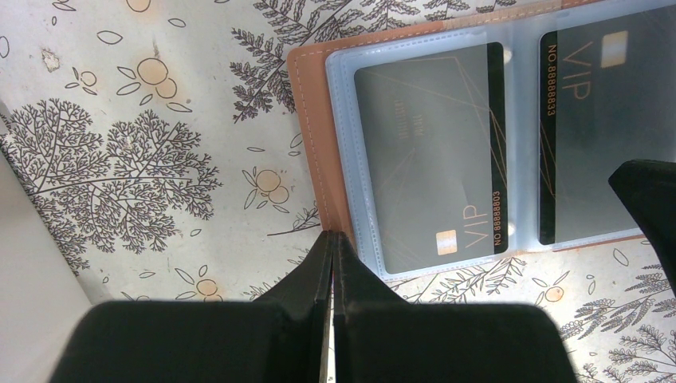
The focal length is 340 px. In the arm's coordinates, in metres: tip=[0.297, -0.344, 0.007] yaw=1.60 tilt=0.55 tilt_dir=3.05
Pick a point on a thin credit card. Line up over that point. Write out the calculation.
Thin credit card: pixel (430, 97)
Where the gripper would land: (334, 233)
Gap right in the image ~ 0.034 m
Gap up in the image ~ 0.059 m
Image right, in the arm's axes = (cos(yaw), sin(yaw)) = (cos(1.60), sin(1.60)) = (-0.029, 1.000)
Image up, in the arm's axes = (-sin(yaw), cos(yaw)) = (-1.000, -0.029)
Move = gap right * image right + gap up * image up = 0.034 * (-0.029, 1.000) + 0.059 * (-1.000, -0.029) = (-0.060, 0.032) m
Goal = tip + move = (0.297, -0.344) + (-0.060, 0.032) = (0.237, -0.312) m
Length of the move = sqrt((-0.060)**2 + 0.032**2) = 0.068 m
Lined up to begin with (within 0.02 m)? 0.068 >= 0.02, so no
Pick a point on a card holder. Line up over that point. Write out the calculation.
Card holder: pixel (463, 165)
Where the gripper would land: (334, 233)
Gap right in the image ~ 0.049 m
Gap up in the image ~ 0.034 m
Image right, in the arm's axes = (cos(yaw), sin(yaw)) = (cos(1.60), sin(1.60)) = (-0.029, 1.000)
Image up, in the arm's axes = (-sin(yaw), cos(yaw)) = (-1.000, -0.029)
Move = gap right * image right + gap up * image up = 0.049 * (-0.029, 1.000) + 0.034 * (-1.000, -0.029) = (-0.035, 0.048) m
Goal = tip + move = (0.297, -0.344) + (-0.035, 0.048) = (0.262, -0.296) m
Length of the move = sqrt((-0.035)**2 + 0.048**2) = 0.059 m
Lined up to begin with (within 0.02 m)? 0.059 >= 0.02, so no
